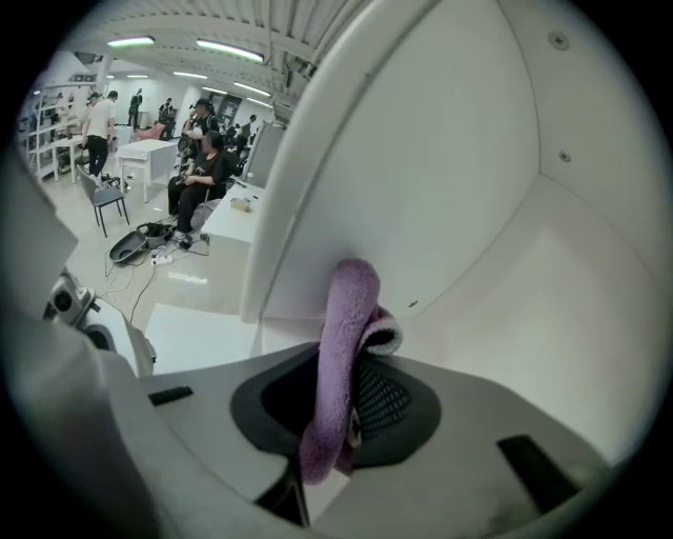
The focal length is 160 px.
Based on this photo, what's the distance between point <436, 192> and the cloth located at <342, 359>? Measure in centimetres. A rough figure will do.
12
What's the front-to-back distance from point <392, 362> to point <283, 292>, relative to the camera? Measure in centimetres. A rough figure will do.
3
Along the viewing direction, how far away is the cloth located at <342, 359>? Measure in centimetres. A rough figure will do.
8
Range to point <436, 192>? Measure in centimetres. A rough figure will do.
9
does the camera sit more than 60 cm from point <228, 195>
Yep
